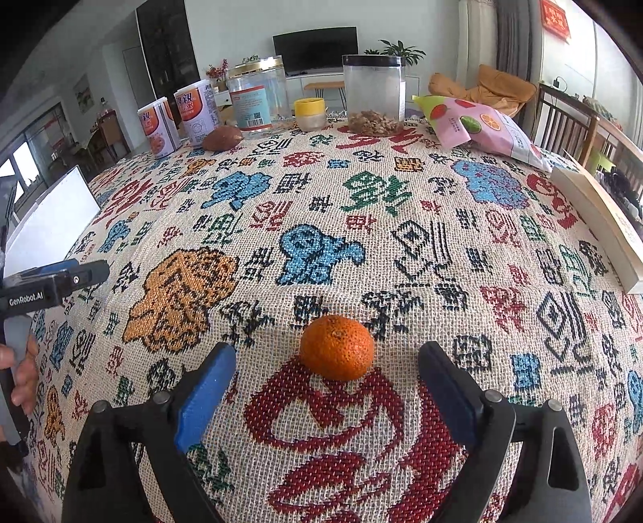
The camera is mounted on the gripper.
Let me know how far beyond point (386, 459) point (367, 290) sits along the viewing direction. (in meters)
0.056 m
Give the depth of point (368, 266) relative to the camera. (in meters)
0.152 m
What depth would a depth sensor at the camera report for point (504, 273)? (in meters)
0.135 m
